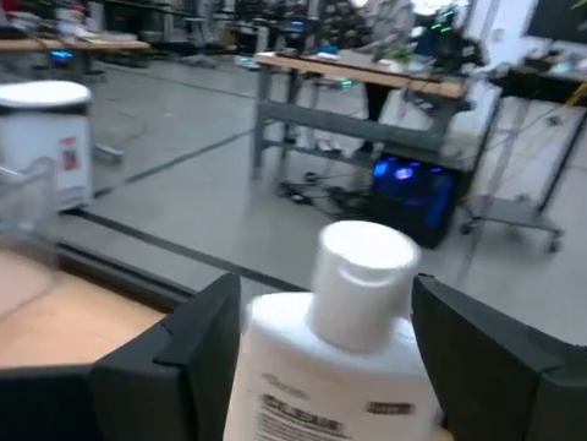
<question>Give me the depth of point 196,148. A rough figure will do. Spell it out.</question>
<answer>Three hundred twenty-six centimetres.</answer>
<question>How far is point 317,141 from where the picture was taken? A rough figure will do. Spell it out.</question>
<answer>Two hundred ninety-five centimetres.</answer>
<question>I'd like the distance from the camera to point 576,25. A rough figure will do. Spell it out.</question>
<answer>Two hundred two centimetres.</answer>
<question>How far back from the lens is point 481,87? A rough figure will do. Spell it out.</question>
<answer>Two hundred sixty centimetres.</answer>
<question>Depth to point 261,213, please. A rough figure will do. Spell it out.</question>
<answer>Two hundred forty-five centimetres.</answer>
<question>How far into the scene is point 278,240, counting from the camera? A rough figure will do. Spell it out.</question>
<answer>Two hundred nineteen centimetres.</answer>
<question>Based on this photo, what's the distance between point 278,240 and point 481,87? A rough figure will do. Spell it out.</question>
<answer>One hundred seventy centimetres.</answer>
